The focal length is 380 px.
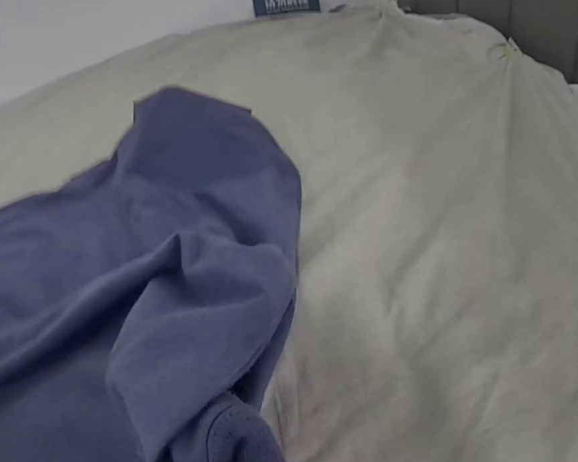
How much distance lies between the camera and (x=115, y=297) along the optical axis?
19.8 cm

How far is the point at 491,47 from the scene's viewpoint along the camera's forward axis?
0.486m

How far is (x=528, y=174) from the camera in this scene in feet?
0.920

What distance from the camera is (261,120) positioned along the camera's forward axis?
0.382 m

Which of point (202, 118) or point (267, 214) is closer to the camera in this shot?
point (267, 214)

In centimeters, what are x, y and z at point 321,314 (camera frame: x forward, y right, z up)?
(20.8, 1.8, -4.6)

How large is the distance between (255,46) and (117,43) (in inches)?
20.68

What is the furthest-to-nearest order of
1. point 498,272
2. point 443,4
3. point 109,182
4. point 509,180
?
1. point 443,4
2. point 109,182
3. point 509,180
4. point 498,272

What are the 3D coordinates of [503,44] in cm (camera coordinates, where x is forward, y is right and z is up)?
(48.1, 32.6, 28.9)

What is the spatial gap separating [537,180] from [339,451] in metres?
0.263

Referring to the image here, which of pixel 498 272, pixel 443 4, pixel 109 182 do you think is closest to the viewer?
pixel 498 272

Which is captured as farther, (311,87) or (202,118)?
(311,87)

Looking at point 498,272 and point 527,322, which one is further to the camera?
point 498,272

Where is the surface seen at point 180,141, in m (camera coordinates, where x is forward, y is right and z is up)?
(0.310, -0.090, 0.078)

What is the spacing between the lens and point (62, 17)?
2.640ft

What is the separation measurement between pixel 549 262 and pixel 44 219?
398mm

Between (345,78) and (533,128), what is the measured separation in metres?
0.222

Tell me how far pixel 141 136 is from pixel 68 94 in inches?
19.04

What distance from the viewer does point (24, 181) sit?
0.371m

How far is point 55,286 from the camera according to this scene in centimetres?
22.8

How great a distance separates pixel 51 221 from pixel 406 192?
0.292m

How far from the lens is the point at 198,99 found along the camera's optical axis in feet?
1.092

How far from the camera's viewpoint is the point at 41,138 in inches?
18.30
